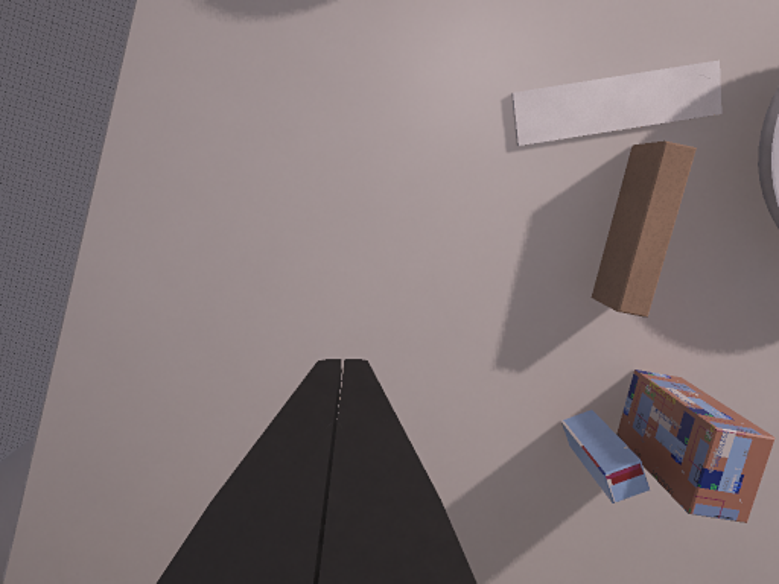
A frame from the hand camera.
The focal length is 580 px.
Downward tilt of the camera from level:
79°
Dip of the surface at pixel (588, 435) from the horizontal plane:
90°
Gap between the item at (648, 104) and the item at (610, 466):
14.7 centimeters
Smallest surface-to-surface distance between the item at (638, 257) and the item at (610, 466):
6.1 centimeters
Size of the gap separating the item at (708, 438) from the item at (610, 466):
0.9 centimeters
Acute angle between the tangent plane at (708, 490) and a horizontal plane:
0°
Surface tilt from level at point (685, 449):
90°
